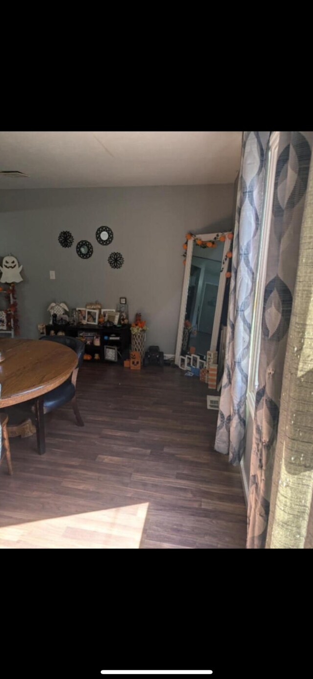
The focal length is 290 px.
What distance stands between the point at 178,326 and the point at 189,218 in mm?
1464

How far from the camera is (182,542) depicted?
1.45m

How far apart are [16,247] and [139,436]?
12.3 ft

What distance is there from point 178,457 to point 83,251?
10.8 feet

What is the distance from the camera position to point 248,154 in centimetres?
157

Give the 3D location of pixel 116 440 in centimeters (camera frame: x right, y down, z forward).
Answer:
(-32, 81, 234)

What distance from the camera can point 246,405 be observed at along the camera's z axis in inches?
76.1

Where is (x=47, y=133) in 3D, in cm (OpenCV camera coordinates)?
(-84, -158, 225)

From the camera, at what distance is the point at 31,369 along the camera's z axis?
1.99 m

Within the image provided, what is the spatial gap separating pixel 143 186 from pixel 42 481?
11.9ft

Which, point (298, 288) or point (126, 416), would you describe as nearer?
point (298, 288)

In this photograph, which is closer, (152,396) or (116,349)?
(152,396)

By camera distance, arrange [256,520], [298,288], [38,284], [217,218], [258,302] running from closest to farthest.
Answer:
[298,288]
[256,520]
[258,302]
[217,218]
[38,284]

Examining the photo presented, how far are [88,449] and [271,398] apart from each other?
1744 mm

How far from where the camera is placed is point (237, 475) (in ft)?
6.46

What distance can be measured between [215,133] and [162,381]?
2526 mm

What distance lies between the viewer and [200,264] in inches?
148

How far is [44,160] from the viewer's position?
2969 mm

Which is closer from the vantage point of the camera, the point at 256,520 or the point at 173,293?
the point at 256,520

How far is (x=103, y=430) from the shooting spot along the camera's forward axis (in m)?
2.50

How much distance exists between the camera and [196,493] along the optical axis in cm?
180

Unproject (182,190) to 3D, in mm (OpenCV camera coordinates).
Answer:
(344, -1958, 3836)

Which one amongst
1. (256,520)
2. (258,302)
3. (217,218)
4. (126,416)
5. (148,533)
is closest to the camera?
(256,520)
